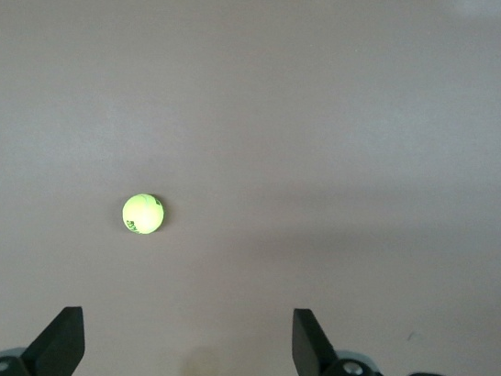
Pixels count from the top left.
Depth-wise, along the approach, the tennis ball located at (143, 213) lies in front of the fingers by 42 cm.
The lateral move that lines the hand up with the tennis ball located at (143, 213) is 10 cm to the left.
